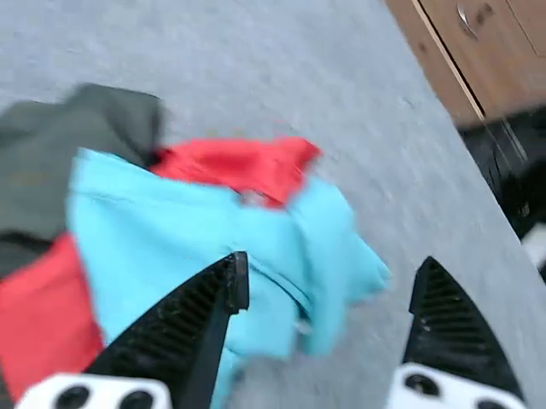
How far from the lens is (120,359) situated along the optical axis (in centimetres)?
8.3

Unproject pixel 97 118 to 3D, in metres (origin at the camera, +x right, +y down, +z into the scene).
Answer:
(-0.098, -0.048, 0.232)

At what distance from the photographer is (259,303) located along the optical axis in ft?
0.68

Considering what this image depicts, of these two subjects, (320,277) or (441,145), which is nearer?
(320,277)

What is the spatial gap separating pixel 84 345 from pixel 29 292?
3.8 centimetres

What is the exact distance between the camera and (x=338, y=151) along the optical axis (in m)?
0.31

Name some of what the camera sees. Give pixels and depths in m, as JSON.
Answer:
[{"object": "red shirt", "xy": [238, 161], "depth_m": 0.241}, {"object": "turquoise shirt", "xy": [195, 247], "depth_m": 0.210}, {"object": "dark grey shirt", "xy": [52, 144], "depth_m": 0.222}]

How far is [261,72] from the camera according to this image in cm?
29.9

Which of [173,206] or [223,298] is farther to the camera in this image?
[173,206]

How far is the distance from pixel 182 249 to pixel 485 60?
0.92m

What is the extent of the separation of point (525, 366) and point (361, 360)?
0.16 m

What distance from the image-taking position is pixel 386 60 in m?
0.33

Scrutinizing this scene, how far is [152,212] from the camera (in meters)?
0.21

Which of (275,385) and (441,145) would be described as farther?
(441,145)

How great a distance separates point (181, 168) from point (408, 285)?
0.667 feet

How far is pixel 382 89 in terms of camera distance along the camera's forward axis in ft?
1.07

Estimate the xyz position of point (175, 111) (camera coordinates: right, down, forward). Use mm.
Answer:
(-62, -64, 279)

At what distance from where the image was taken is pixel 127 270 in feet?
0.65
